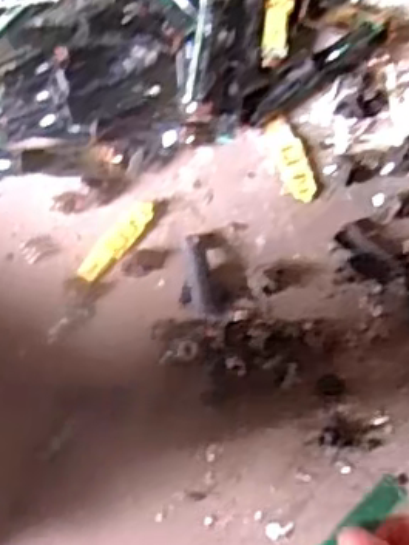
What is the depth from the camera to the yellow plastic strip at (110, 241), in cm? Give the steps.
Edges: (154, 202), (80, 279)
Actual size parallel to the image plane ≈ 6.8 cm
Apparent size = sqrt((154 - 80)^2 + (279 - 202)^2) = 107 px
Focal length ≈ 930 px
Distance = focal length * actual size / apparent size = 930 * 6.8 / 107 = 59.1 cm
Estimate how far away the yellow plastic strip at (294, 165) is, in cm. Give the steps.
Edges: (276, 118), (308, 203)
Actual size parallel to the image plane ≈ 5.9 cm
Apparent size = sqrt((308 - 276)^2 + (203 - 118)^2) = 91 px
Distance = focal length * actual size / apparent size = 930 * 5.9 / 91 = 60.3 cm
